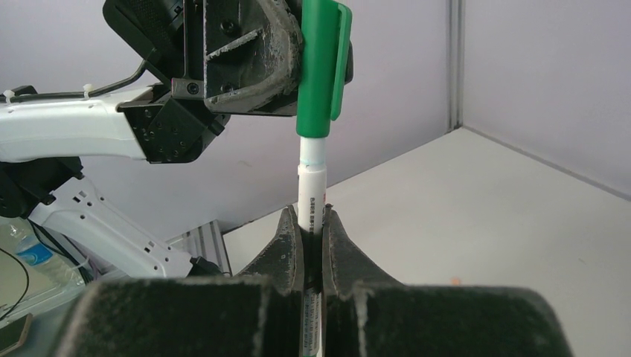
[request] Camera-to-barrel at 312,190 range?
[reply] 11.0cm.
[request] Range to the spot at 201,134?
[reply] 26.0cm.
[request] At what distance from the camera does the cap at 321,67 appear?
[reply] 9.4cm.
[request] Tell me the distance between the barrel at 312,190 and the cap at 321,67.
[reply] 4.0cm.
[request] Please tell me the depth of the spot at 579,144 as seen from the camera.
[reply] 64.2cm.
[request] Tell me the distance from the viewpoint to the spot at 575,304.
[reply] 45.2cm.
